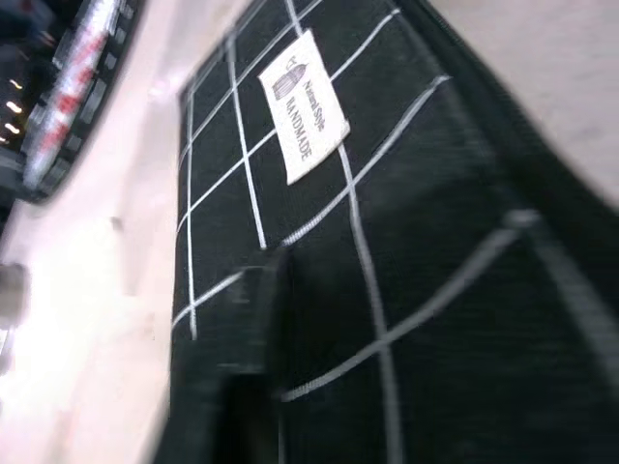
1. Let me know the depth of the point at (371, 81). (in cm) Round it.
I'd say 11 centimetres.
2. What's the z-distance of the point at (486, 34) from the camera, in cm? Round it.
9 centimetres from the camera.
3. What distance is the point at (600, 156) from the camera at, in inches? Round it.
Estimated at 3 inches.
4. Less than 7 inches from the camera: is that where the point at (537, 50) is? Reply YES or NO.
YES
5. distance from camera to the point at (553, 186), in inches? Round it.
The depth is 3 inches.
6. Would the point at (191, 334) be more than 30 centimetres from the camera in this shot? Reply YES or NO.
NO
